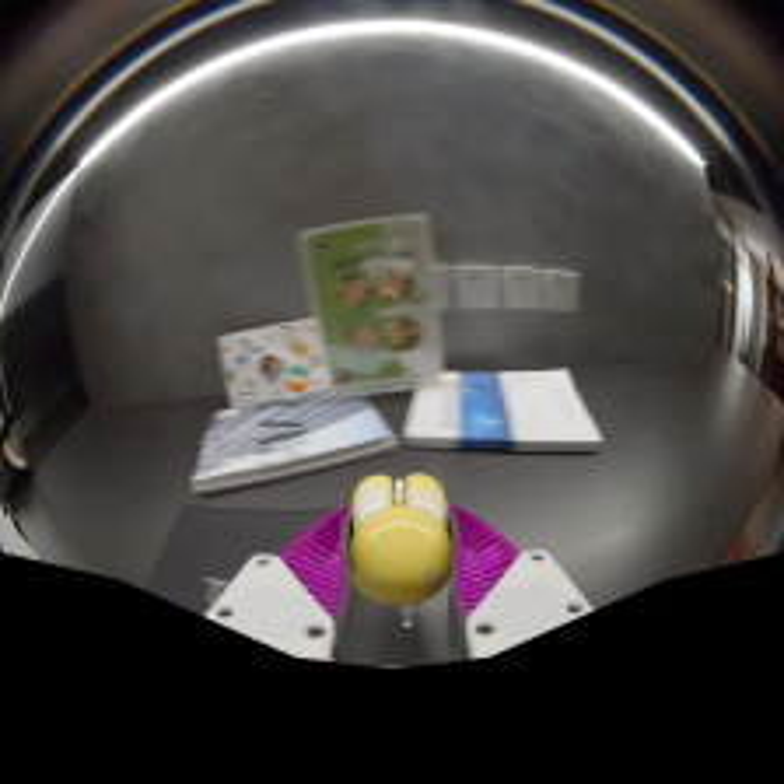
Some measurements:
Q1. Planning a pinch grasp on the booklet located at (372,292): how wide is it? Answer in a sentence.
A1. I'd estimate 19.9cm.

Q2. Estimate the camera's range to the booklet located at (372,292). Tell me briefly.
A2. About 49.7cm.

